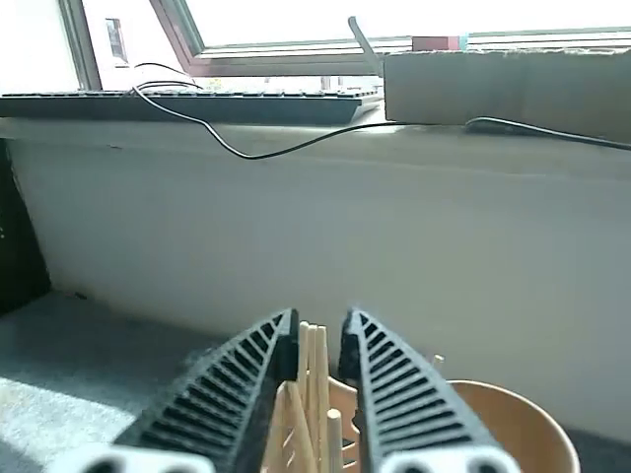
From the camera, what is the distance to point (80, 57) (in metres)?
0.666

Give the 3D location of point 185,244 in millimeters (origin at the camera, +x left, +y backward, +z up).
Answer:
(169, -532, -9)

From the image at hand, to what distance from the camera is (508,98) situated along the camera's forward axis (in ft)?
1.009

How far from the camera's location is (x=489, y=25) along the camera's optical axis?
0.652 meters

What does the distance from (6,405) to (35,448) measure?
89mm

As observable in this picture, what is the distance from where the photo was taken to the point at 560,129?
30.3 centimetres

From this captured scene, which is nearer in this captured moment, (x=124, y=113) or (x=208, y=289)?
(x=124, y=113)

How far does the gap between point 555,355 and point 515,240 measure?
0.117 m

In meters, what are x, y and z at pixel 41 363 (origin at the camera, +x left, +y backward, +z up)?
(0.341, -0.533, -0.151)

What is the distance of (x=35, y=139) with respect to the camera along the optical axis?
53.2 cm

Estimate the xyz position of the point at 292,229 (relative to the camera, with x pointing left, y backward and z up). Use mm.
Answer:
(35, -452, 8)

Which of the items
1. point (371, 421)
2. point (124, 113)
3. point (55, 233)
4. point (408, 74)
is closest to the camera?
point (371, 421)

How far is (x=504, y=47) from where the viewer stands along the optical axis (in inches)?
25.24

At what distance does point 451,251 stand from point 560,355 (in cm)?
13.2

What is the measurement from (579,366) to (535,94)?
242mm

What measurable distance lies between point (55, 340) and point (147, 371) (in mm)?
159

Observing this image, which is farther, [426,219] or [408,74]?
[426,219]

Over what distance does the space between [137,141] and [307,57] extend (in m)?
0.392

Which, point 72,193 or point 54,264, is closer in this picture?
point 72,193

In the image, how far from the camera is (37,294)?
686mm

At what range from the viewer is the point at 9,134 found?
21.38 inches

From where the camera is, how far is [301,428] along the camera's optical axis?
0.259m

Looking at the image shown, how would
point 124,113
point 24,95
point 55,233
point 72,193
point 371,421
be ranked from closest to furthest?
point 371,421 < point 124,113 < point 24,95 < point 72,193 < point 55,233
